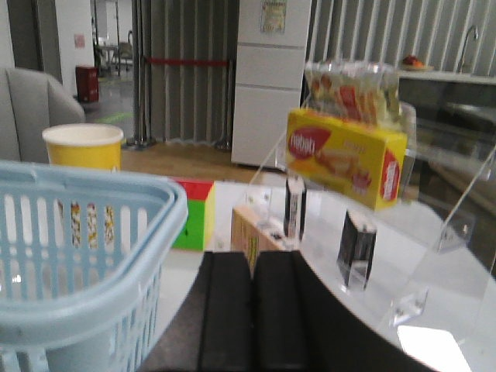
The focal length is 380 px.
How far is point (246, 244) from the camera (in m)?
0.584
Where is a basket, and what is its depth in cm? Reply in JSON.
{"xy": [88, 235], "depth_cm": 43.2}
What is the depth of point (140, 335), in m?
0.361
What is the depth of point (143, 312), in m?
0.355
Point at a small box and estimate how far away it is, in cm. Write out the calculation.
Pixel: (195, 235)
Opposite edges: (193, 249), (194, 180)
Size in the image = sqrt((194 - 193)^2 + (249 - 180)^2) = 69 px
True size ≈ 12.4 cm
Distance from the camera = focal length * true size / size in the image = 380 * 12.4 / 69 = 68.3 cm
